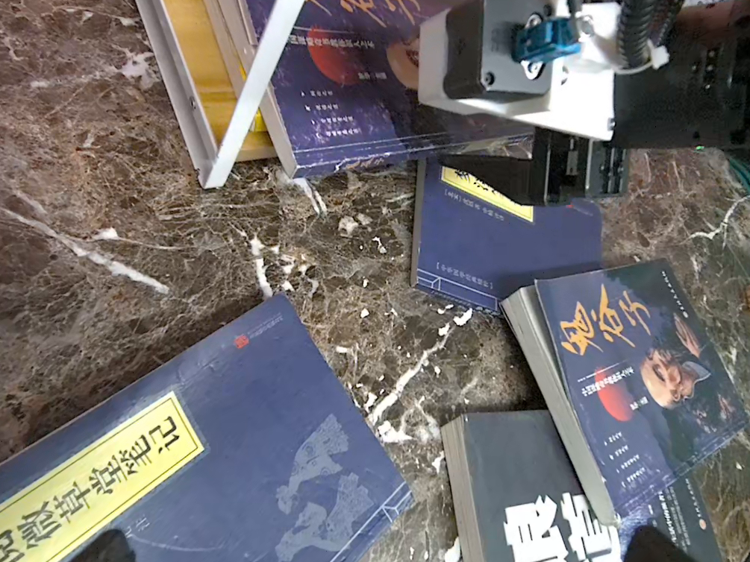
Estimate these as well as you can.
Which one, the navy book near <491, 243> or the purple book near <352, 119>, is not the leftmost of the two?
The navy book
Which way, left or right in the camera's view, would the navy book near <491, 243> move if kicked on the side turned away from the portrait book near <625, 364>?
Right
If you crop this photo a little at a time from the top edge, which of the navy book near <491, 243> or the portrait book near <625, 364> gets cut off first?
The navy book
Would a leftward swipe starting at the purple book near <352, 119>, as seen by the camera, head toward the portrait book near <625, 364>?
No
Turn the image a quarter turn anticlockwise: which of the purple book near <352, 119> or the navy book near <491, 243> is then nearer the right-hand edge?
The navy book
